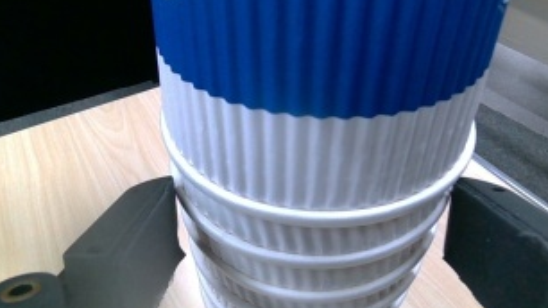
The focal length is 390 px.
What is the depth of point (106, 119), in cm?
52.2
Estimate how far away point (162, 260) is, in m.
0.082
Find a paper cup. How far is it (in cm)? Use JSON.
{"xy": [323, 56], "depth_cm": 5.1}
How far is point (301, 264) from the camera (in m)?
0.073
